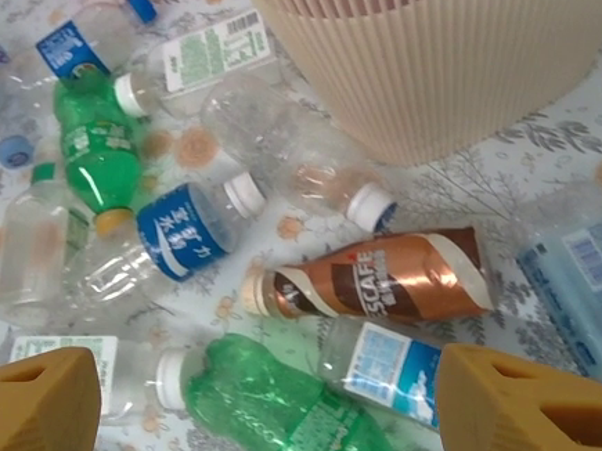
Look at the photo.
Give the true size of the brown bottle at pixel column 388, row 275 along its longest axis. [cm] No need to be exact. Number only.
16

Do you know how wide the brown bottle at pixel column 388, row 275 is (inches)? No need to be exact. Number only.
2

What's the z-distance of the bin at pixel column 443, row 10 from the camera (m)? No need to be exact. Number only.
0.23

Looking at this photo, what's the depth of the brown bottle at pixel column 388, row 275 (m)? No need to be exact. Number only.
0.32

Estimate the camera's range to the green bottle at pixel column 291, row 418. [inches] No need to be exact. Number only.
12

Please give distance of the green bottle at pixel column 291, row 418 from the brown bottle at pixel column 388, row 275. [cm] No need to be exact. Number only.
10

